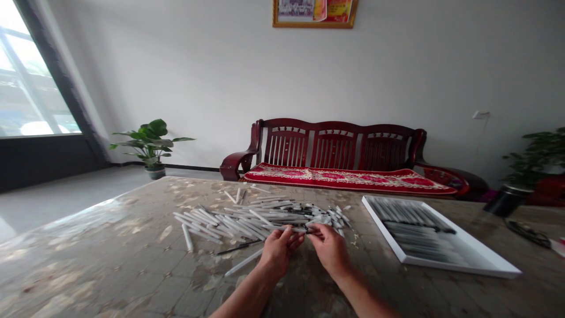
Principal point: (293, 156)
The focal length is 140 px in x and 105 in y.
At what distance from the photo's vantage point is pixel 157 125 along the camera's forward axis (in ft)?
4.759

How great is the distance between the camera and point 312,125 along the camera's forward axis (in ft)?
4.753

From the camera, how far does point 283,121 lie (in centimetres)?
145.3

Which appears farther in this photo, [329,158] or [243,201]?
[329,158]

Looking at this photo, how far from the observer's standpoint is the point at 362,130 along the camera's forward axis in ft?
4.735

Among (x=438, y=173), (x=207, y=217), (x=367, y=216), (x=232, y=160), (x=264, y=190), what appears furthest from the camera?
(x=438, y=173)

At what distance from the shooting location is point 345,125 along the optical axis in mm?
1459

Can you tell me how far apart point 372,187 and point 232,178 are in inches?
40.46

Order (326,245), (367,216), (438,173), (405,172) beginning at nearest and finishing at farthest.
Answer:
(326,245) → (367,216) → (438,173) → (405,172)

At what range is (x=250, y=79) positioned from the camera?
4.636ft

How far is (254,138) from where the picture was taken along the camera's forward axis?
4.761 ft

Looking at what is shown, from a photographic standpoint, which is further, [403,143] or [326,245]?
[403,143]

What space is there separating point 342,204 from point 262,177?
0.647 metres

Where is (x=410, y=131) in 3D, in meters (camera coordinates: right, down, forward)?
(1.175, -0.340, 1.399)

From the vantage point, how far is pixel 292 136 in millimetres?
1460

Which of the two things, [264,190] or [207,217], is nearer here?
[207,217]

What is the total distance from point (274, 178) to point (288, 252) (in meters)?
0.726

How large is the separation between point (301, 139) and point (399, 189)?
99.3 centimetres

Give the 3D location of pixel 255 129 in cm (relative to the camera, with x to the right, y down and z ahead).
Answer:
(-38.5, -37.7, 141.8)

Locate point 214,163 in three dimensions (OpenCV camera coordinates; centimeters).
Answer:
(-99.1, 11.2, 174.9)

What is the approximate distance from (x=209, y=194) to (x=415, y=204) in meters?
0.883

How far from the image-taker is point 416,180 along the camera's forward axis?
1.268 metres

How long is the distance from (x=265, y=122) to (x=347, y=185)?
110.8 cm
